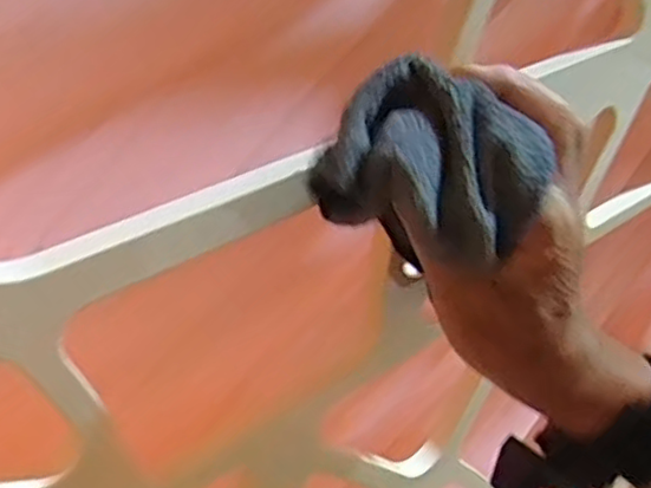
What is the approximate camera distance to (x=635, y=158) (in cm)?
59.3

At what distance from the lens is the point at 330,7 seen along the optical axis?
365 millimetres

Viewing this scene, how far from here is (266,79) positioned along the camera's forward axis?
361 mm

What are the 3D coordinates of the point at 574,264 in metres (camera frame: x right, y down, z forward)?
(0.109, 0.009, 0.318)

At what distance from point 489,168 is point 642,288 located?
0.59m

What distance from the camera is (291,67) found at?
365 millimetres

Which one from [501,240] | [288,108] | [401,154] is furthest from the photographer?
[288,108]

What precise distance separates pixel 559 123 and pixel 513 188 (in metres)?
0.06

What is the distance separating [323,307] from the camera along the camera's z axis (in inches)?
16.52

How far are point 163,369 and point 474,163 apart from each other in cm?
22.6

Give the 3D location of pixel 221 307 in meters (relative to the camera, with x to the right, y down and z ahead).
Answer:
(-0.058, 0.036, 0.423)

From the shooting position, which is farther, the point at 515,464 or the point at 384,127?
the point at 515,464

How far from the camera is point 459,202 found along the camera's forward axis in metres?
0.28

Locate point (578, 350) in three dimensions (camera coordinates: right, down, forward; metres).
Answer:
(0.117, 0.049, 0.334)

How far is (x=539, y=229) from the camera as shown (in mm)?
307

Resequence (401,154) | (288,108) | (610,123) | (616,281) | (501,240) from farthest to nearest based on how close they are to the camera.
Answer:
(616,281) → (610,123) → (288,108) → (501,240) → (401,154)

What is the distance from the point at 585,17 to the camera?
0.45 metres

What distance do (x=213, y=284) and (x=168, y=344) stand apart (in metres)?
0.04

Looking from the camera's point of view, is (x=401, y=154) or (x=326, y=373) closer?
(x=401, y=154)

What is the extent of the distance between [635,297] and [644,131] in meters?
0.30

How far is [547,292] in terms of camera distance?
31.8 centimetres

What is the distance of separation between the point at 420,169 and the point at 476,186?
0.089 feet

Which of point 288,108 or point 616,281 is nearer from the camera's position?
point 288,108
